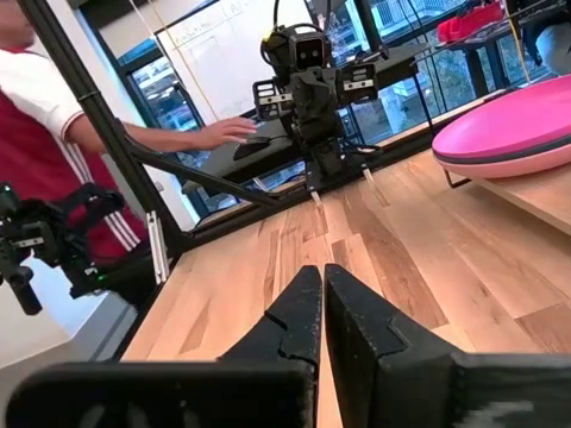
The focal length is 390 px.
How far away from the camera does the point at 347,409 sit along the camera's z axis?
3.08 inches

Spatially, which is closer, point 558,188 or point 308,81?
point 558,188

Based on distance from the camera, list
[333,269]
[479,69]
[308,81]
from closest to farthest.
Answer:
[333,269], [308,81], [479,69]

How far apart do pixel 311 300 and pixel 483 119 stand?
1.585 ft

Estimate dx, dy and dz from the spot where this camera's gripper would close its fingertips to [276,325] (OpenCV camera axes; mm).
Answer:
(-12, 1, -40)

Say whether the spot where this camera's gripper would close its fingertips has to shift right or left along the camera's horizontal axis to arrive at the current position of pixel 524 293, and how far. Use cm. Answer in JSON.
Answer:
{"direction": "right", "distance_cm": 18.7}

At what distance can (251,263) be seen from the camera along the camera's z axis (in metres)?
0.621

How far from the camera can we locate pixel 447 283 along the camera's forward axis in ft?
1.215

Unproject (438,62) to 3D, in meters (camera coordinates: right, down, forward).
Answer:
(1.211, -1.202, 3.059)

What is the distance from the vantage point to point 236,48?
3132 millimetres

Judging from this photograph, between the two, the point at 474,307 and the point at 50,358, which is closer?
the point at 474,307

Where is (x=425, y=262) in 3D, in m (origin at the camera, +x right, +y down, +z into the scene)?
(0.151, 0.052, 0.419)

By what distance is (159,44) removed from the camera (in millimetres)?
3320

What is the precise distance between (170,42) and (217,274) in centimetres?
311.5

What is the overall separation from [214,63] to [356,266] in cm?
311.5

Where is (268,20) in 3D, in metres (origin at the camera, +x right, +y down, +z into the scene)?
(-0.135, -1.506, 3.012)

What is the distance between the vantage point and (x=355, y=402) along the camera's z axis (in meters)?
0.073

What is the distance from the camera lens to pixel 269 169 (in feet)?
3.635

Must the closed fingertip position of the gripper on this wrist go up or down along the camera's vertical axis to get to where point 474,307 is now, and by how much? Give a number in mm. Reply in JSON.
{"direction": "down", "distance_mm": 61}

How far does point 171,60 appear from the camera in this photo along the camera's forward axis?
3.273 m

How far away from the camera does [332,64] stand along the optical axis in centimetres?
58.6

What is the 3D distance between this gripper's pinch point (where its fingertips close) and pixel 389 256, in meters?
0.371

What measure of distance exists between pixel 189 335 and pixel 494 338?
1.174 feet

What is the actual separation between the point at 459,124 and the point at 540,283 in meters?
0.233

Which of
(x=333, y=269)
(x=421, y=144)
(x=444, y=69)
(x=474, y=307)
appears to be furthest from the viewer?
(x=444, y=69)

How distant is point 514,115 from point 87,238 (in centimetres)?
89.1
